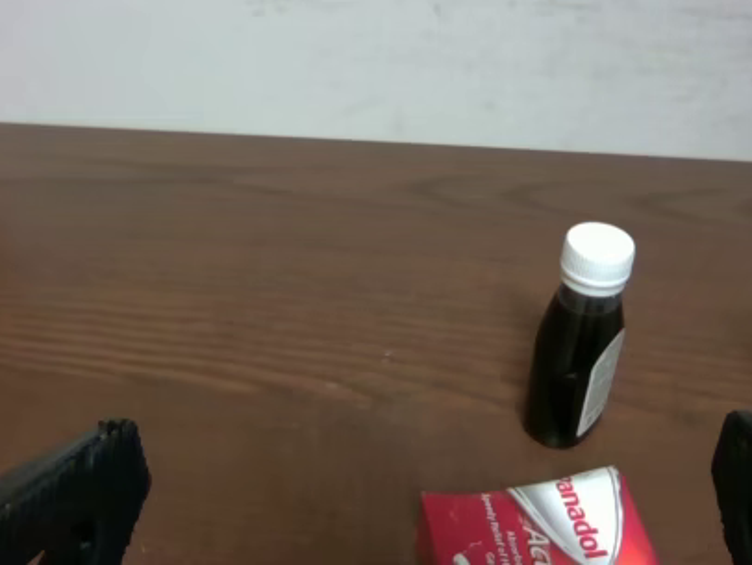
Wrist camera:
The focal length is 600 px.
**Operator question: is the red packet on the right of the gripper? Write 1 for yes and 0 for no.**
1

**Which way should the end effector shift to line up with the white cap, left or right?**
right

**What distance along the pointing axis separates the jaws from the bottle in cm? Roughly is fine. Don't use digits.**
fifteen centimetres

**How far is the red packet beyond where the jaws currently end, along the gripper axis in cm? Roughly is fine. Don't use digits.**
nine centimetres

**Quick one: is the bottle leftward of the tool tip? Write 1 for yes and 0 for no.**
0

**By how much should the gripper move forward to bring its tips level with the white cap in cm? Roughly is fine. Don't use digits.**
sixteen centimetres

